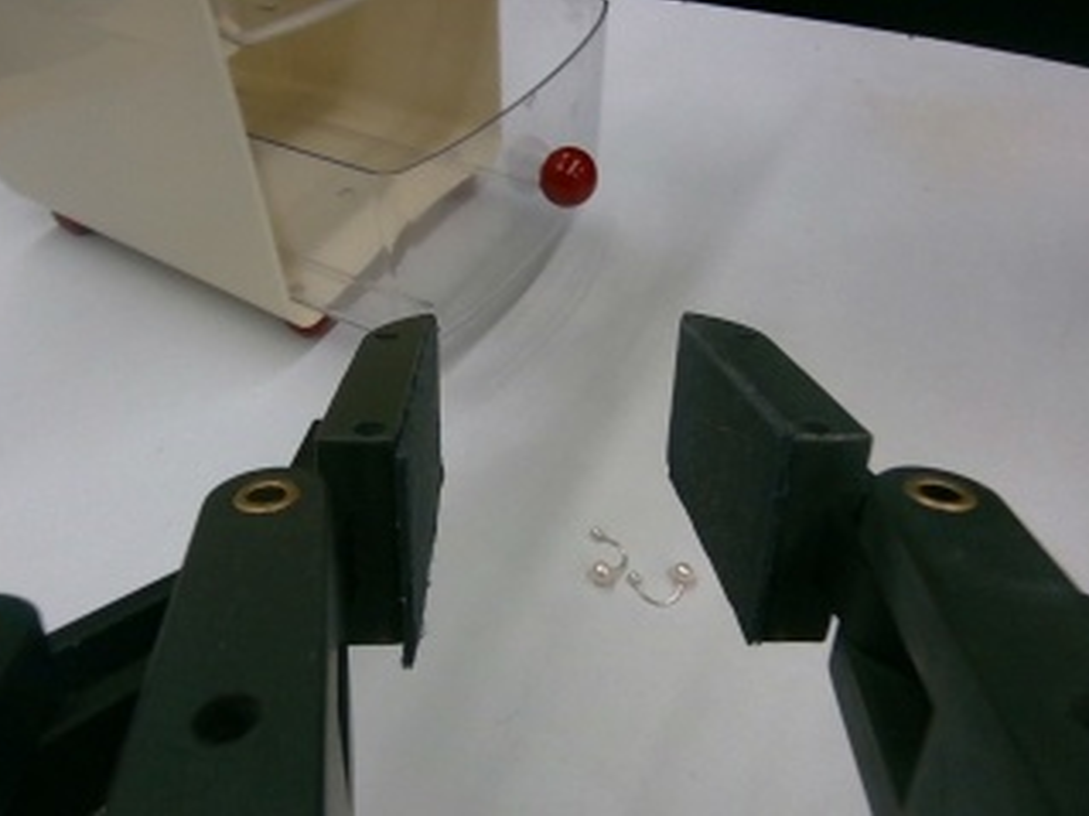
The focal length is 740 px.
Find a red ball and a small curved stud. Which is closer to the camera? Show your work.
Red ball: pixel (568, 169), depth ≈ 21.3 cm
Small curved stud: pixel (684, 578), depth ≈ 19.1 cm
Depths: 19.1 < 21.3
Closer to the camera: small curved stud
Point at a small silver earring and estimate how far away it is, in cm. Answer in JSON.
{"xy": [602, 571], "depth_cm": 19.3}
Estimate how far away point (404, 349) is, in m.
0.10
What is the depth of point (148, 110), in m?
0.20
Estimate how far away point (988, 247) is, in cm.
27.6
